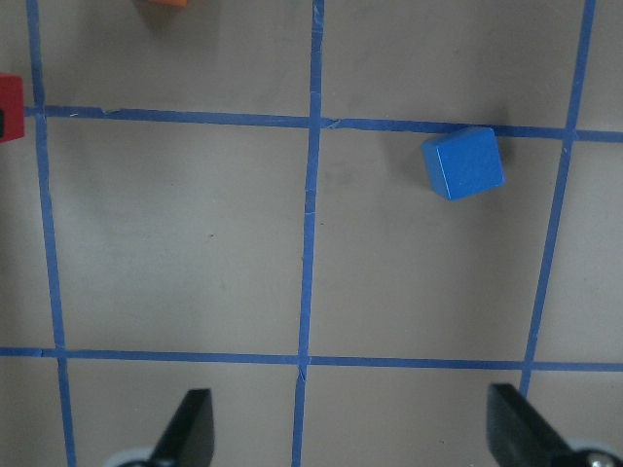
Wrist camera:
In the image, the sideways direction toward the blue block located at (463,164) for the gripper is right.
As seen in the photo, from the red block located at (12,87) the gripper is off to the right.
In image terms, the vertical direction the blue block located at (463,164) must move to reach the red block located at (12,87) is up.
